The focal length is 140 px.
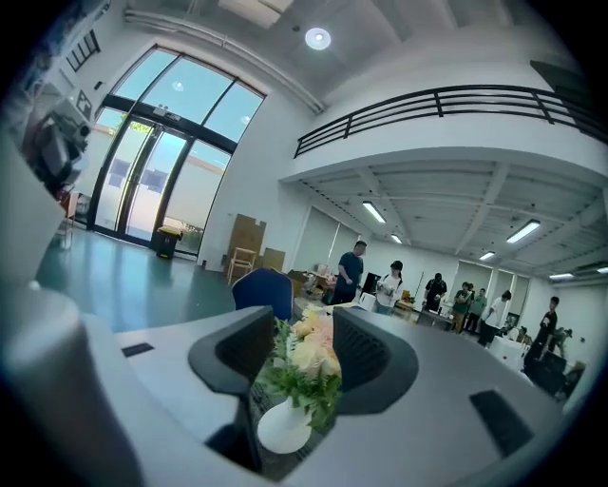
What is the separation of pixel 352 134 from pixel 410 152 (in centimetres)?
127.4

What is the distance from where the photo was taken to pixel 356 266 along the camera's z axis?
2583 millimetres

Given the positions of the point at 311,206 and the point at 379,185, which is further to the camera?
the point at 311,206

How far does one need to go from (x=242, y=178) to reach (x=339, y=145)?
6.907 feet

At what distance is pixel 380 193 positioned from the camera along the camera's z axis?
264.7 centimetres

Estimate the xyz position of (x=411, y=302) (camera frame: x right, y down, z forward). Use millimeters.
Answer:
(3695, 2160, 3969)

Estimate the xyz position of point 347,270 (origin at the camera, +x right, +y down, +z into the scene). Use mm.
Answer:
(820, 581, 2592)

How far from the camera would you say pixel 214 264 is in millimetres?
2795

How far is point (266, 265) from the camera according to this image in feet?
11.81

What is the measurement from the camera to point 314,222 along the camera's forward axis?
4.53 meters

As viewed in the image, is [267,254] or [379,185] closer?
[379,185]

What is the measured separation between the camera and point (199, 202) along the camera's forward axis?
262.8 cm

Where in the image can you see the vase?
[283,426]

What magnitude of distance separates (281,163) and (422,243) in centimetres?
577.5

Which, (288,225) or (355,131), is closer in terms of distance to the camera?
(355,131)

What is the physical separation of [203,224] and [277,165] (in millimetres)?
2229

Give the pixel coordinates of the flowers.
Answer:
(308, 347)

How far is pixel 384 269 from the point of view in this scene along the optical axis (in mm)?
5647

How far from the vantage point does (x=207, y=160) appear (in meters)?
2.53
